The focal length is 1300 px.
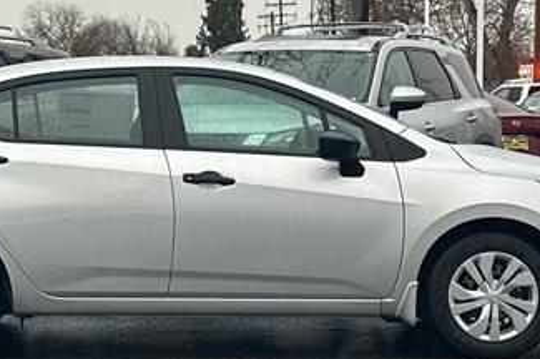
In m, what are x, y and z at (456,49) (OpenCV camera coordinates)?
(1.74, -1.22, 12.24)

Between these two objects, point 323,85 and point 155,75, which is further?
point 323,85

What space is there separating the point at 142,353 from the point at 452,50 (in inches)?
226

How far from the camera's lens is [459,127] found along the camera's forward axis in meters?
11.1

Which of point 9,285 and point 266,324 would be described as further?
point 266,324

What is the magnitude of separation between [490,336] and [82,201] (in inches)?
89.0

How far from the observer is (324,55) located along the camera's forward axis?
10.5m

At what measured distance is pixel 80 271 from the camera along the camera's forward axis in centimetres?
670

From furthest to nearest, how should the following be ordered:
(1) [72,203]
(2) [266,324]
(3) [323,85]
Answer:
(3) [323,85] → (2) [266,324] → (1) [72,203]

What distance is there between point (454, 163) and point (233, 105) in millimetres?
1212

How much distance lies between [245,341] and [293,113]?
4.81 ft

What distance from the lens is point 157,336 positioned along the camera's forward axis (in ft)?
25.3

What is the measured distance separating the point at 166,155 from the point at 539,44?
3177cm

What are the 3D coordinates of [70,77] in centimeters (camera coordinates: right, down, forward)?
(-107, -55, 694)

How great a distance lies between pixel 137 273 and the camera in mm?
6724

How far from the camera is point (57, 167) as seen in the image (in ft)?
21.9

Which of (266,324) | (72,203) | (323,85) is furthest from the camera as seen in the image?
(323,85)

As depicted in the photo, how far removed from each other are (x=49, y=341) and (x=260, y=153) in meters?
1.79

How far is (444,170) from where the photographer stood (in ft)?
22.7

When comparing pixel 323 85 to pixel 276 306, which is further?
pixel 323 85

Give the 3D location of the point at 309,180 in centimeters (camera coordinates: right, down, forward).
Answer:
(21, 0, 679)

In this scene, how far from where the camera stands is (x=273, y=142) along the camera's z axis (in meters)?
6.90

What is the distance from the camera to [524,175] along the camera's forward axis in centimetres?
700
